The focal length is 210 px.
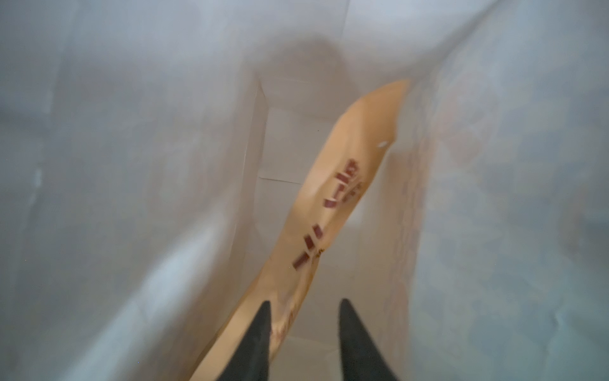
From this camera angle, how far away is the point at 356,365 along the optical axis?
6.5cm

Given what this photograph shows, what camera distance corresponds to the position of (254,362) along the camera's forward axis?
0.064 metres

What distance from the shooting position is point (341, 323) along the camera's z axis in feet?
0.288

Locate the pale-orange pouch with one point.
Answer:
[356,164]

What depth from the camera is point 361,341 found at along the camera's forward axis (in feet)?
0.228

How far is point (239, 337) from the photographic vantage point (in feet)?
0.375
